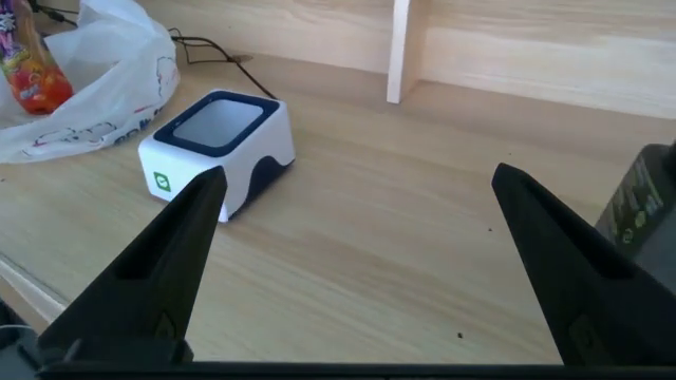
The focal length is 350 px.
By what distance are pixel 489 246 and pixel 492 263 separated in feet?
0.05

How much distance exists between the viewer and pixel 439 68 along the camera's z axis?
1.628 ft

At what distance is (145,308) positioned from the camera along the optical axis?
67 millimetres

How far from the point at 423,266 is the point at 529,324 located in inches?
2.86

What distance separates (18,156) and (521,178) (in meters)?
0.44

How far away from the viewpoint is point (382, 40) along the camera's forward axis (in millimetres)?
504

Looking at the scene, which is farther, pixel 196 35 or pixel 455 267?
pixel 196 35

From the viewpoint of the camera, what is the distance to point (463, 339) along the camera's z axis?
205 millimetres

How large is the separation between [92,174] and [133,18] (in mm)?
254

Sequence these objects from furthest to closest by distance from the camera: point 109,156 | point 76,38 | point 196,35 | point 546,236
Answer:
point 196,35 → point 76,38 → point 109,156 → point 546,236

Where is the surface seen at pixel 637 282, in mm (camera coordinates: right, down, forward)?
(65, 20, 74)

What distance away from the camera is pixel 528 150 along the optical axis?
35.6 cm

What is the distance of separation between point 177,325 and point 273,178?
9.78 inches

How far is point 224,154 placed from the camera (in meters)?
0.27

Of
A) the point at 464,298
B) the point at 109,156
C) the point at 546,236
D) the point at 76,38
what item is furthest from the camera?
the point at 76,38

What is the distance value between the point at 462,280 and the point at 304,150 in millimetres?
211

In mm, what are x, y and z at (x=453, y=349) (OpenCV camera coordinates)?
(67, 93, 200)

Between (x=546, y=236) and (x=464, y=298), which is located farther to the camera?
(x=464, y=298)

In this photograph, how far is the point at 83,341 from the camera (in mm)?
59

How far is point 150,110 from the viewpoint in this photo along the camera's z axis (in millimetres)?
425

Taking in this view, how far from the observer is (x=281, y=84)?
0.52 m

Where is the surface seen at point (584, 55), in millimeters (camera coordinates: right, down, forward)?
(283, -155, 393)

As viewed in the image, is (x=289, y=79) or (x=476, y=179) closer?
(x=476, y=179)
